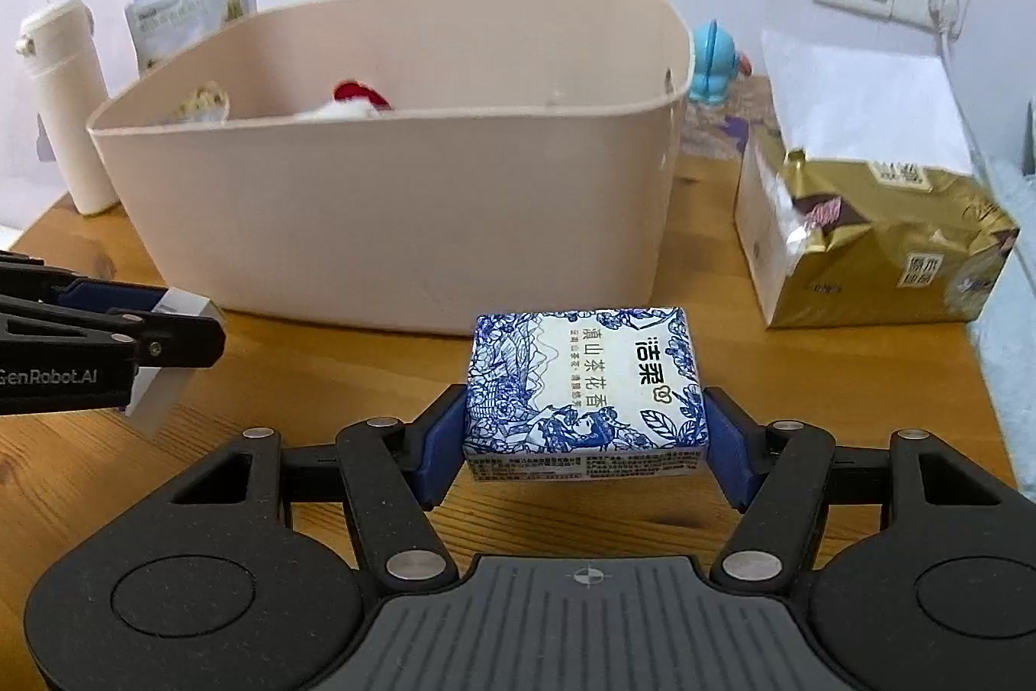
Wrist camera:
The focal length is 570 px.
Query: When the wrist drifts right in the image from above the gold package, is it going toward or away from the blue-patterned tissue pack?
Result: Away from.
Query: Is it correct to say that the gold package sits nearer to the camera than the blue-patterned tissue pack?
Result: No.
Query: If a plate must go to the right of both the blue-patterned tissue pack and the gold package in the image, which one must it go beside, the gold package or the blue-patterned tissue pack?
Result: The gold package.
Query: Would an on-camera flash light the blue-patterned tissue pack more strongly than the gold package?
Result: Yes.
